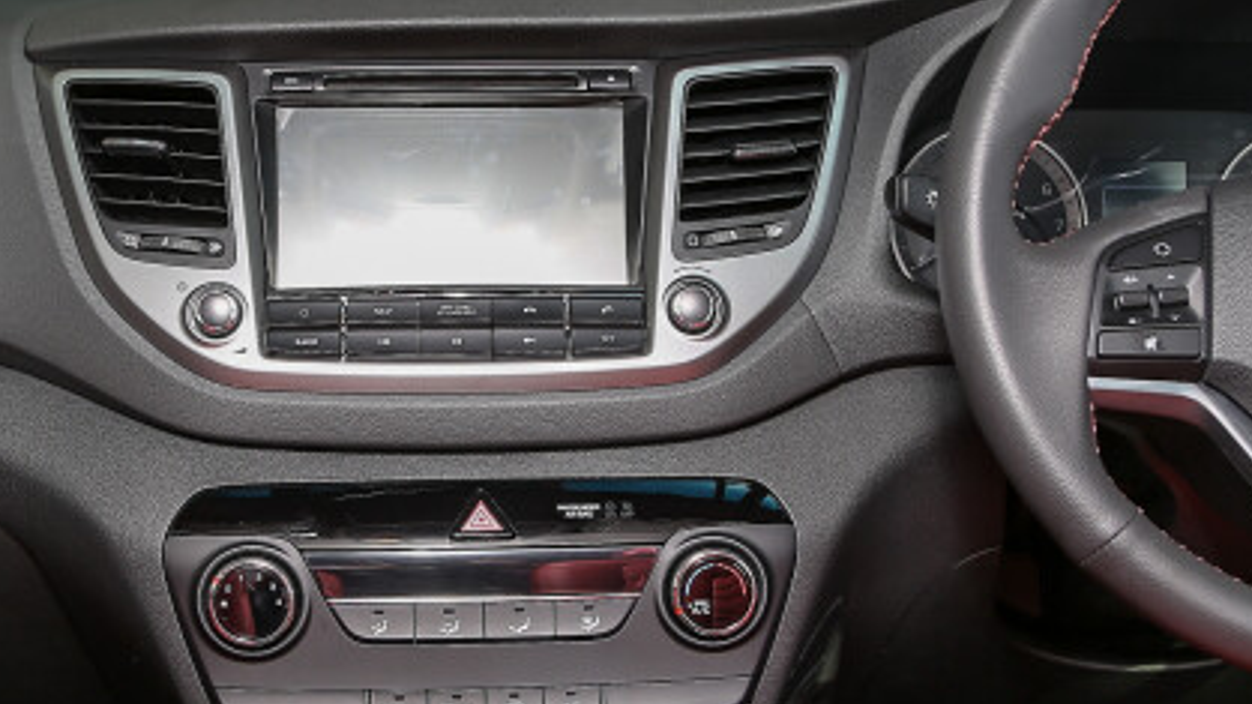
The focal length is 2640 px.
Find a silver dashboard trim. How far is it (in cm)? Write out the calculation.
Position in the image: (244, 271)
Opposite edges: (88, 259), (813, 253)
Size in pixels = sqrt((813 - 88)**2 + (259 - 253)**2) = 725 px
Real size ~ 36.0 cm
Depth = focal length * real size / size in pixels = 2640 * 36.0 / 725 = 131.1 cm
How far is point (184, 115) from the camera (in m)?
1.301
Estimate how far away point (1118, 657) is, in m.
1.423
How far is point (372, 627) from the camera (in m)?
1.348
